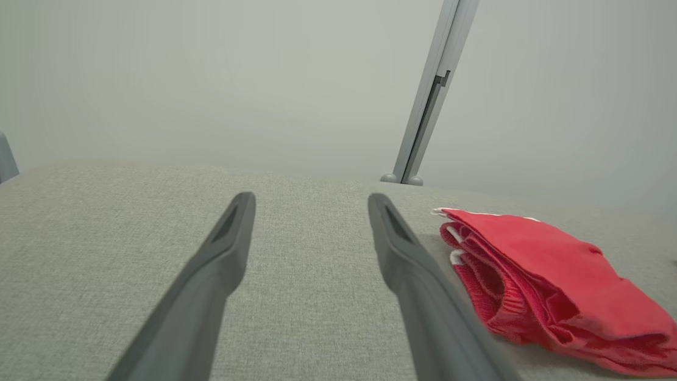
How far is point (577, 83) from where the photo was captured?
678 mm

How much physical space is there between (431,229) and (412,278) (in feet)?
0.963

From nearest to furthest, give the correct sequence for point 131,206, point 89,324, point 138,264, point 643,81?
point 89,324, point 138,264, point 131,206, point 643,81

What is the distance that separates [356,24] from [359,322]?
566mm

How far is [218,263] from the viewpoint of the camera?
0.241ft

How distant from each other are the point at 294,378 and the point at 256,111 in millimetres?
585

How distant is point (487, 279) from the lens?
263 millimetres

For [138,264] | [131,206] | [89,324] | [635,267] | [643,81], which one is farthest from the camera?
[643,81]

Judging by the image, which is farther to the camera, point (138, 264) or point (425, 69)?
point (425, 69)

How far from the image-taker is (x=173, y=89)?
0.629 m

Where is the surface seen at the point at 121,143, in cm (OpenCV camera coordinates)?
(-52.9, -11.4, 68.2)

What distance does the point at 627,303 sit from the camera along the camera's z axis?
0.746 feet

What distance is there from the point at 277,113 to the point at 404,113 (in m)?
0.294

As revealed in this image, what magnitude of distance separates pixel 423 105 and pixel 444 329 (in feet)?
2.253

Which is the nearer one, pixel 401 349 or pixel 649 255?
pixel 401 349

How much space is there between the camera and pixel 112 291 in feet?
0.709

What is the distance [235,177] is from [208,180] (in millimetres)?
36

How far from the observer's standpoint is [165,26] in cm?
56.5

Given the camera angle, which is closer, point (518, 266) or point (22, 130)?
point (518, 266)

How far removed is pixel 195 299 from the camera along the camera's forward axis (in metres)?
0.065

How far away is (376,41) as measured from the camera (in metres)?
0.610

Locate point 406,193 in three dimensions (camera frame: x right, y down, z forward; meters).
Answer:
(0.098, 0.004, 0.438)

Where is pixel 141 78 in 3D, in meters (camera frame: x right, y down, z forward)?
(-0.432, -0.245, 0.612)
